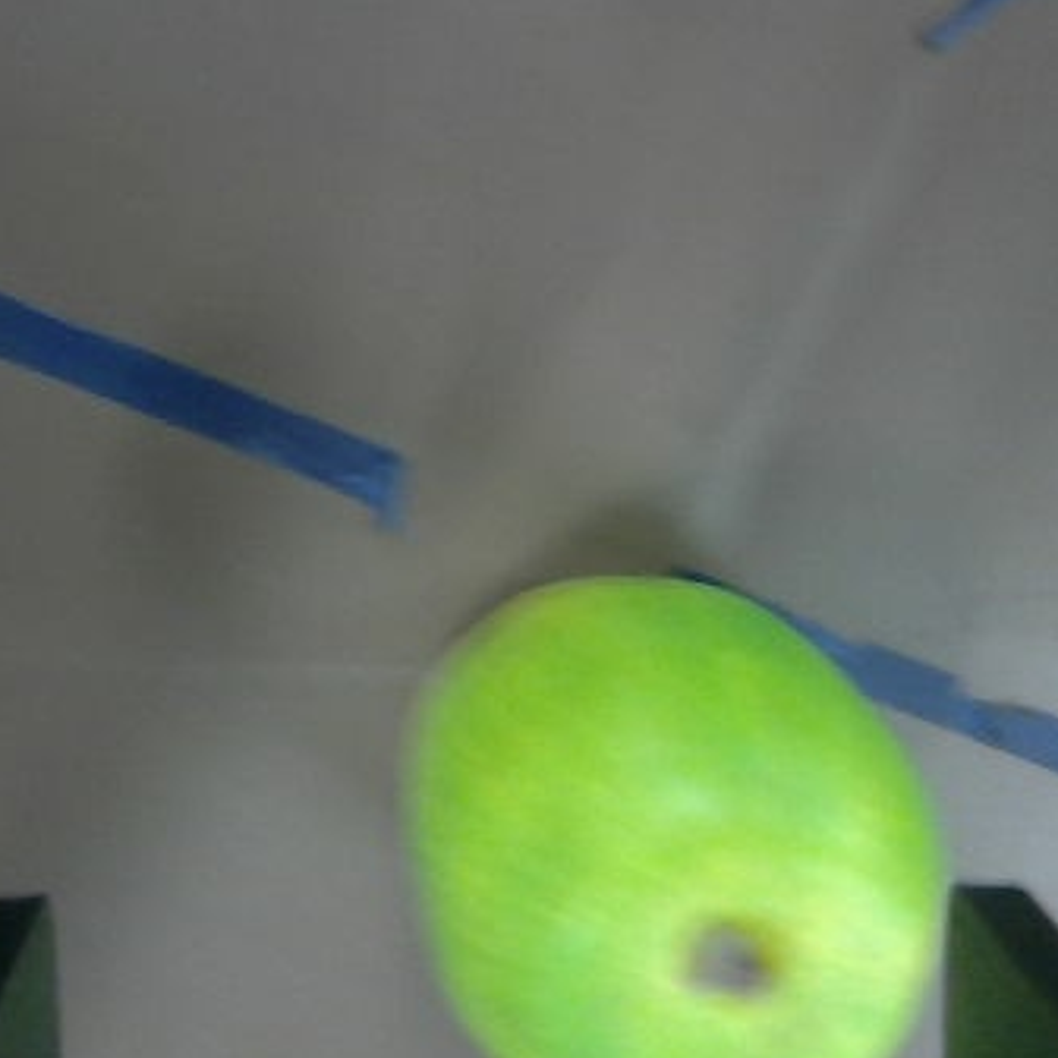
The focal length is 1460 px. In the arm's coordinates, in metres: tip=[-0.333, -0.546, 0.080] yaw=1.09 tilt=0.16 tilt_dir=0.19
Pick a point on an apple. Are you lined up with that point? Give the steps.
Apple: at (678, 848)
Where the gripper would land: (398, 612)
Error right in the image ≈ 0.030 m
Error up in the image ≈ -0.009 m
Image right, in the arm's axes = (cos(yaw), sin(yaw)) = (cos(1.09), sin(1.09)) = (0.462, 0.887)
Image up, in the arm's axes = (-sin(yaw), cos(yaw)) = (-0.887, 0.462)
Move = error right · image right + error up · image up = 0.030 · (0.462, 0.887) + (-0.009) · (-0.887, 0.462) = (0.022, 0.022) m
Target = tip + move = (-0.333, -0.546) + (0.022, 0.022) = (-0.311, -0.524) m
Length of the move = √(0.022² + 0.022²) = 0.031 m
Lined up (within 0.02 m)? 0.031 ≥ 0.02, so no
